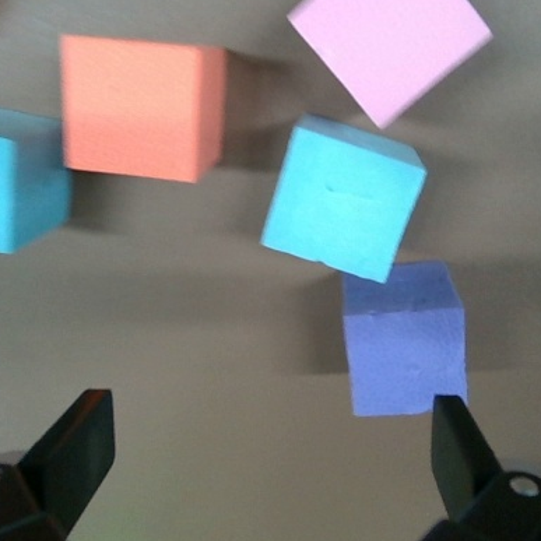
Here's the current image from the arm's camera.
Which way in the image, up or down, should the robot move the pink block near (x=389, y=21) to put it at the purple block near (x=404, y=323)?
down
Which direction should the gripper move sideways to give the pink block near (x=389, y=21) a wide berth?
left
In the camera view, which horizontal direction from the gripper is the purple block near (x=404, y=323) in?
right
